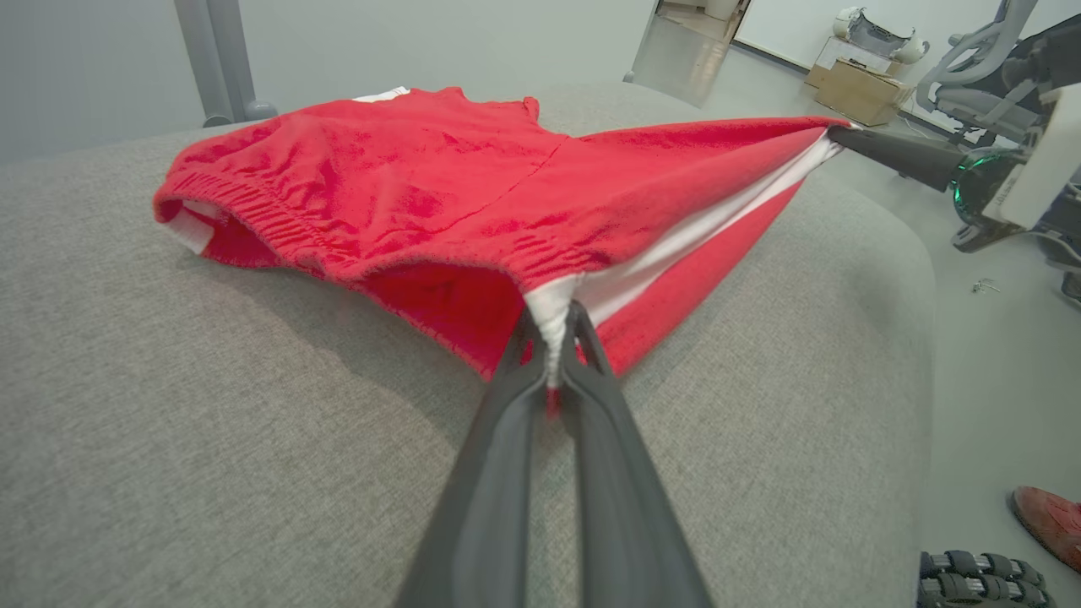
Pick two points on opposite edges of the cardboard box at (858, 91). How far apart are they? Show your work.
Real size ≈ 52.5 cm
Endpoints: (827, 77), (898, 110)
Size in pixels = √((898 − 827)² + (110 − 77)²) = 78 px
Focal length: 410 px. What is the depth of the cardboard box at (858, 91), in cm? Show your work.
Depth = focal length × real size ÷ size in pixels = 410 × 52.5 ÷ 78 = 276.0 cm
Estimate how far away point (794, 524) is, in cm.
16.4
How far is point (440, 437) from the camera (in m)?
0.146
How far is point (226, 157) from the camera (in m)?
0.178
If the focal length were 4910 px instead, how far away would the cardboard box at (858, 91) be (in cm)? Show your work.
Depth = focal length × real size ÷ size in pixels = 4910 × 52.5 ÷ 78 = 3304.8 cm
